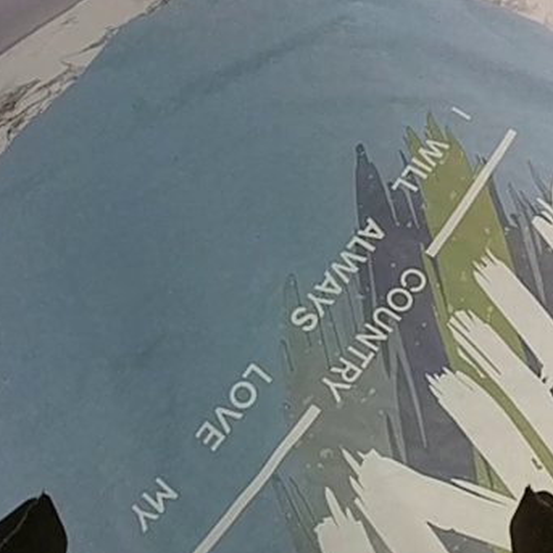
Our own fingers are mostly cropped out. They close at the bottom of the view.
From the hand's current position, the fabric near x=353, y=261 is to the right.
